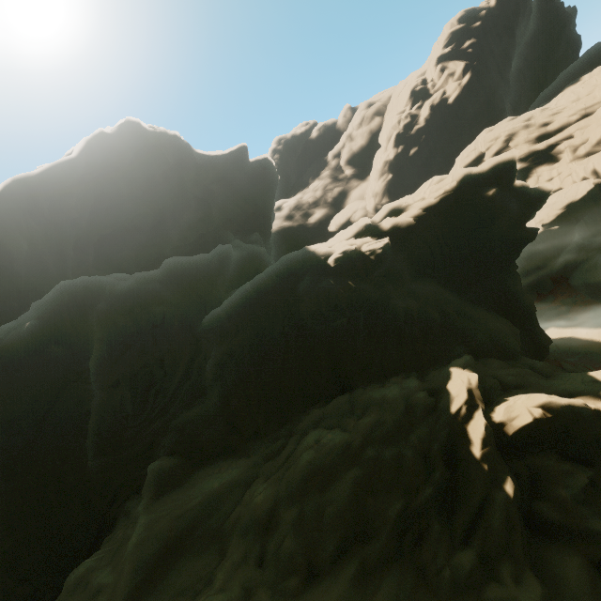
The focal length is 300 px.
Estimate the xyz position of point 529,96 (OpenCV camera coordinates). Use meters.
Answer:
(46.30, -41.35, 60.84)

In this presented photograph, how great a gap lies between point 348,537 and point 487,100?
237 feet

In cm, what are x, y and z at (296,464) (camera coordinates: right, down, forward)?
(-19, 731, 1341)

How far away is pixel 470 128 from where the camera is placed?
57531 mm

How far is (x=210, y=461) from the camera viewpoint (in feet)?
57.4

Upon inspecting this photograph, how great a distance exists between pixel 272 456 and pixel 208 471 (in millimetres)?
3688

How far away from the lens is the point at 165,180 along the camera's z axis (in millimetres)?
36969

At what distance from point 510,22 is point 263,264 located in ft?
224

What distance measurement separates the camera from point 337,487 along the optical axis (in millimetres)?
11859

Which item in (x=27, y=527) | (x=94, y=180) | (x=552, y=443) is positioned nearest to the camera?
(x=552, y=443)

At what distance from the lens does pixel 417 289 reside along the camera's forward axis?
66.0ft

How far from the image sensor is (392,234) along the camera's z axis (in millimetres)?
21750

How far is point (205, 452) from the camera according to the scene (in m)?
18.0

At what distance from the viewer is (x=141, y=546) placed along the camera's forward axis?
12.6 metres

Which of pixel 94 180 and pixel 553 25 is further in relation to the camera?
pixel 553 25

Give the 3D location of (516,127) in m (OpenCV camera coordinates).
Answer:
(29.47, -23.59, 40.91)

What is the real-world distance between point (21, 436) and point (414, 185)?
2795 inches

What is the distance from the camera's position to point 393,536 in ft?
33.6

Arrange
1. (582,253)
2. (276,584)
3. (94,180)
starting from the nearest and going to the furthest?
(276,584)
(94,180)
(582,253)

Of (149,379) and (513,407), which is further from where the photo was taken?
(149,379)

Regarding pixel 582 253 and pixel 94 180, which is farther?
pixel 582 253

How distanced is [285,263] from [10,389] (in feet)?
56.7

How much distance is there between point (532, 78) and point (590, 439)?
259 feet
